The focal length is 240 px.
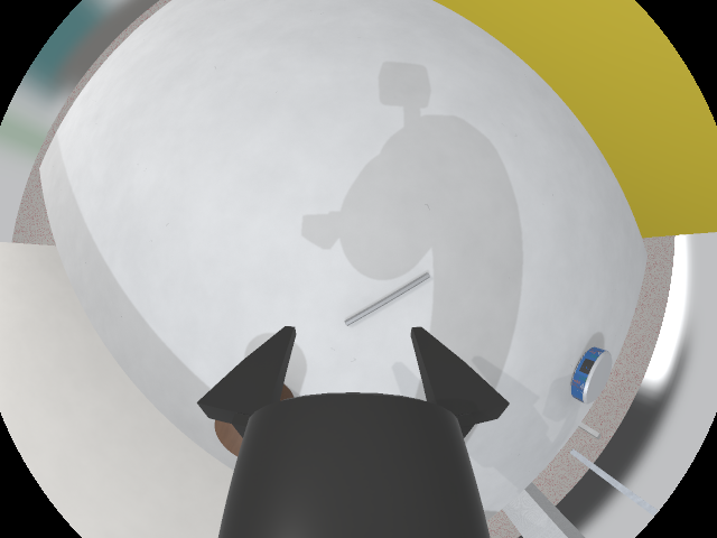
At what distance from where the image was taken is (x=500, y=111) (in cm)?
21.3

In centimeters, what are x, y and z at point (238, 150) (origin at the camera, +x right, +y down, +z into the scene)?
(-11.6, -11.4, 19.2)

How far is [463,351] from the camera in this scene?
211 millimetres

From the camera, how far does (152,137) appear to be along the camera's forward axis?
181 mm

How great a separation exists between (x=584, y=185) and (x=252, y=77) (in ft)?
1.512

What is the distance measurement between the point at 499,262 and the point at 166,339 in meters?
0.352

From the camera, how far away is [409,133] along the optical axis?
0.671 feet

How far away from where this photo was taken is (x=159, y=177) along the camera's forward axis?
0.184m

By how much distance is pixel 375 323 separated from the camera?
203 mm

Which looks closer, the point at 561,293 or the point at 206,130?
the point at 206,130

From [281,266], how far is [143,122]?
28.3cm

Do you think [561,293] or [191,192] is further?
[561,293]

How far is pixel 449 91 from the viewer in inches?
8.18

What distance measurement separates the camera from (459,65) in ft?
0.687

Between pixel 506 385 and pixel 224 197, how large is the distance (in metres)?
0.355

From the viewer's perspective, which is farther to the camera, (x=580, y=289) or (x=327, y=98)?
(x=580, y=289)

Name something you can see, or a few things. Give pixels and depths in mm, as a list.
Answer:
- can (590, 374): 194 mm

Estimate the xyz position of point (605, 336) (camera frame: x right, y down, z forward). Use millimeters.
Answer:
(409, 112, 234)
